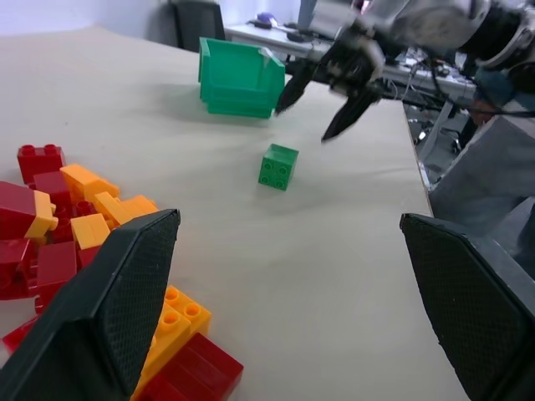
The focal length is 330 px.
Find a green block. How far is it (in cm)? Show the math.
Location: (279, 159)
Opposite edges: (261, 162), (293, 171)
Size in the image = sqrt((293 - 261)**2 + (171 - 162)**2) = 33 px
Real size ~ 3.0 cm
Distance = focal length * real size / size in the image = 330 * 3.0 / 33 = 30.0 cm
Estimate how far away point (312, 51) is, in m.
0.35
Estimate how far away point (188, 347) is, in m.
0.15
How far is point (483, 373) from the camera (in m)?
0.07
